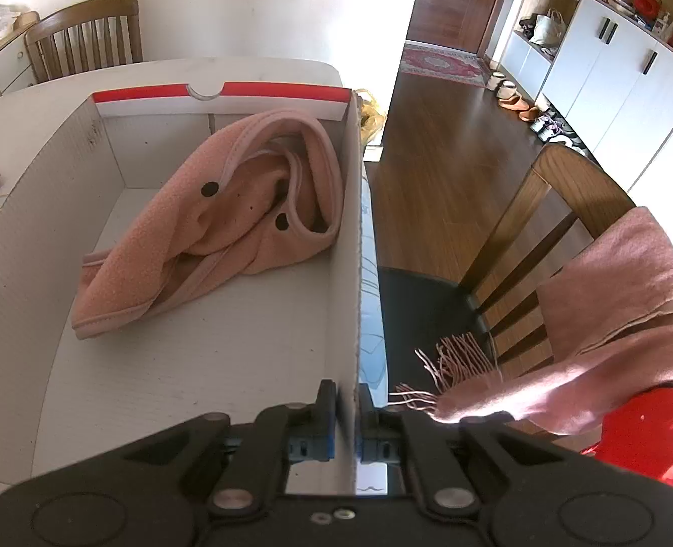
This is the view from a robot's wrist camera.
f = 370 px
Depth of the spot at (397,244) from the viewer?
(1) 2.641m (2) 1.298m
(2)
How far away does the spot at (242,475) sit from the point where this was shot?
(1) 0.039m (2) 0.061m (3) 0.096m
(2)
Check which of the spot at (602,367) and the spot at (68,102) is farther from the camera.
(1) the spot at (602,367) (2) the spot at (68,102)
(2)
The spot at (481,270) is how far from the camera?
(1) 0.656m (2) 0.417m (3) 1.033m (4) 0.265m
(1)
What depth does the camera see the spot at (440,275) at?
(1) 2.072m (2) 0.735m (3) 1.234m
(3)
